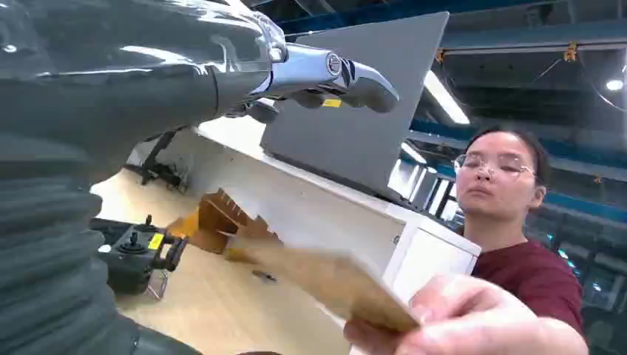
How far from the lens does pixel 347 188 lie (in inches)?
19.41

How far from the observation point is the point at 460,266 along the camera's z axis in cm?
48.4

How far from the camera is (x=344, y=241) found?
0.69 m

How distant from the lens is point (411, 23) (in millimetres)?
462
